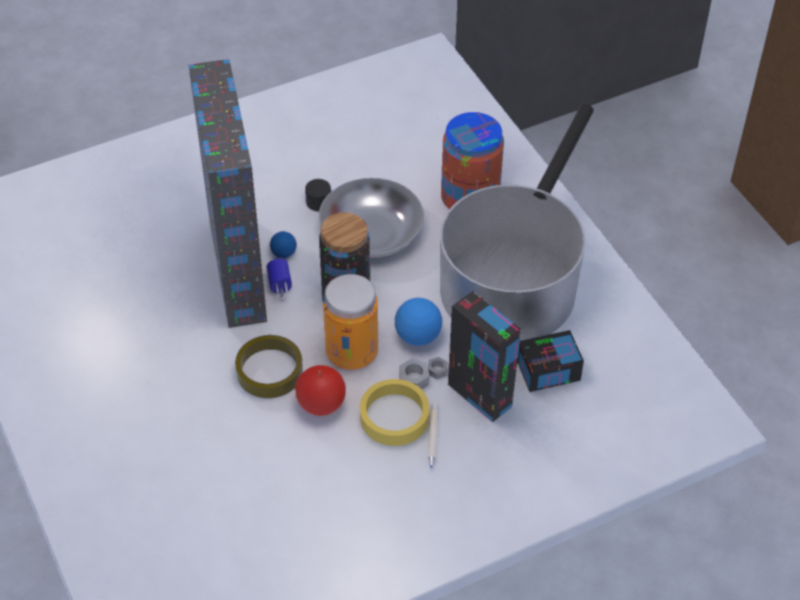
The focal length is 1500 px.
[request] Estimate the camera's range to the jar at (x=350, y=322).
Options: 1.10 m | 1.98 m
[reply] 1.98 m
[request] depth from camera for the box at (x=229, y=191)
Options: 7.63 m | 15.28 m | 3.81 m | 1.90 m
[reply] 1.90 m
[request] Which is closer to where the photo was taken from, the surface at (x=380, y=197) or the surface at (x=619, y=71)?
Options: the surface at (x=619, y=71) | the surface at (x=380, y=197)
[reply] the surface at (x=380, y=197)
